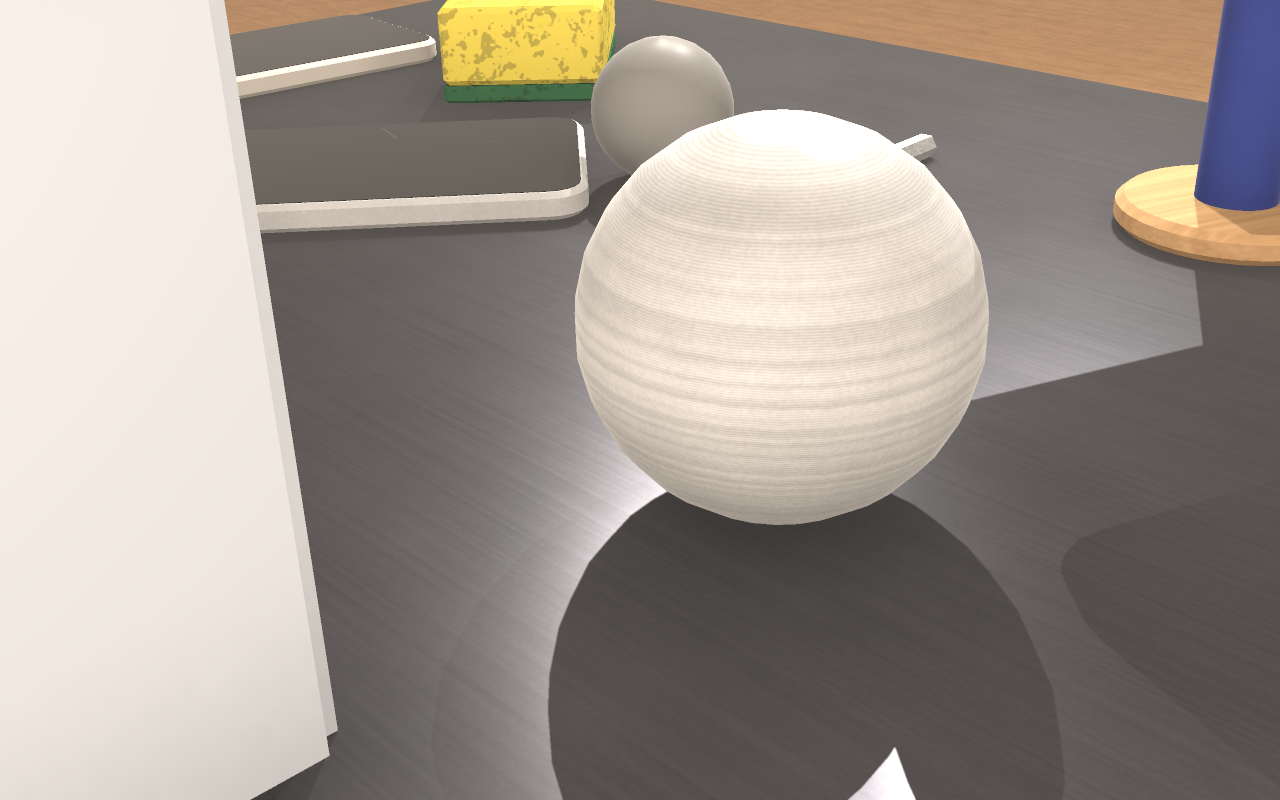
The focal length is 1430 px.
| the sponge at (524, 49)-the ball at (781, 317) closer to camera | the ball |
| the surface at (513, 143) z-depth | 43.0 cm |
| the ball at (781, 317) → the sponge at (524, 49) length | 31.2 cm |
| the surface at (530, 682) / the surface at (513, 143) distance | 24.9 cm |
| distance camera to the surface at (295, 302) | 34.5 cm |
